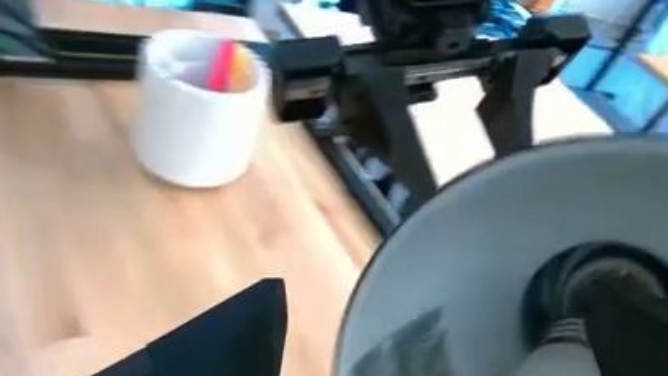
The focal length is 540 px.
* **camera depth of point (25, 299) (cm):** 43.4
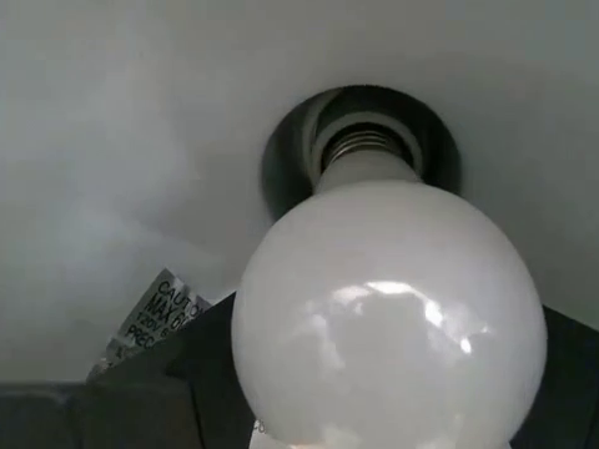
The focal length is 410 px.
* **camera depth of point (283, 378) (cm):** 6.1
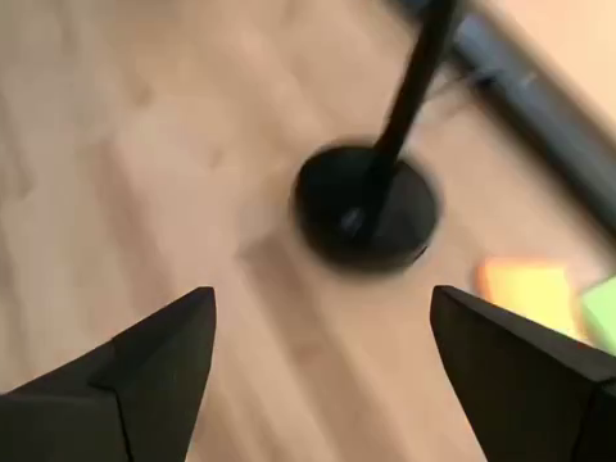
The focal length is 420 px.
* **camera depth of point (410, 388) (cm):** 31.6
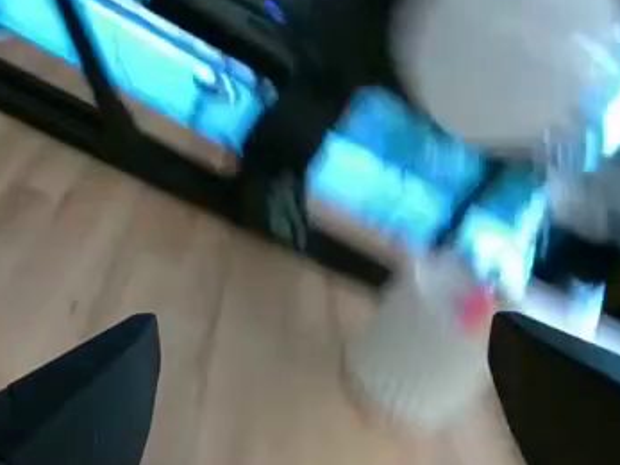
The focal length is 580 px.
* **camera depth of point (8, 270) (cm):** 42.6
